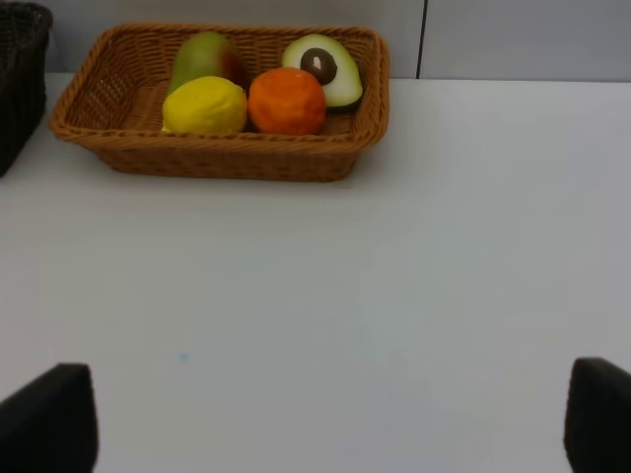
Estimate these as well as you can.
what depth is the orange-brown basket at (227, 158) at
52.8 centimeters
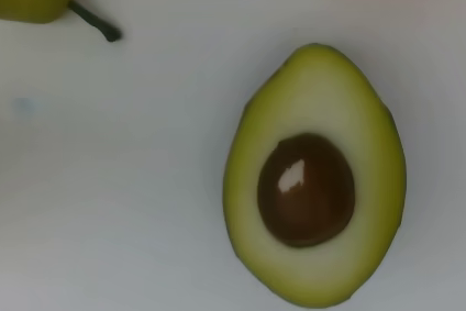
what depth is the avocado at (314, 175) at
22.7 centimeters
